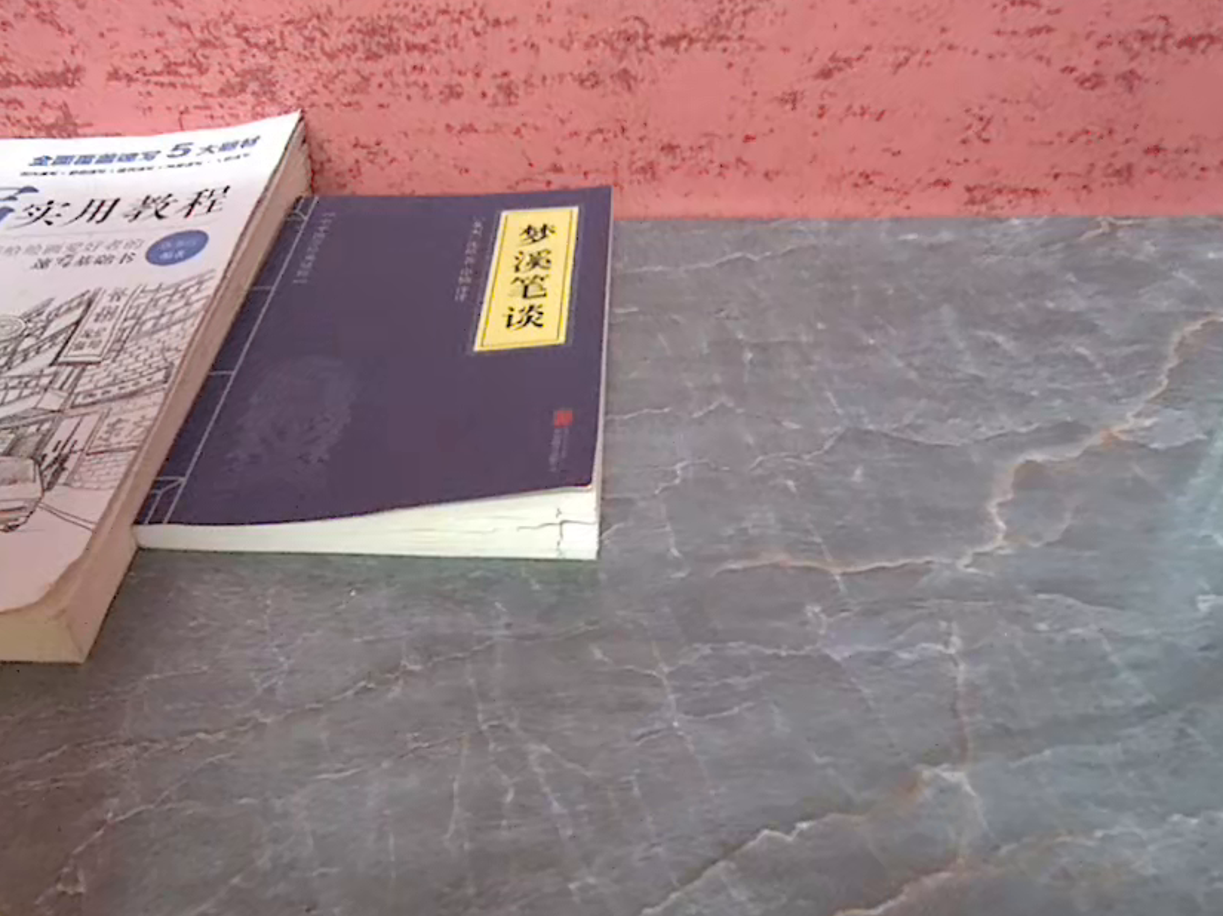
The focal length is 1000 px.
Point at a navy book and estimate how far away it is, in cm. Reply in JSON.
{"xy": [395, 412], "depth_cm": 30.3}
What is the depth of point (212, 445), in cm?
29.8
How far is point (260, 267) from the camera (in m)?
0.370
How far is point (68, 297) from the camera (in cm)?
34.2
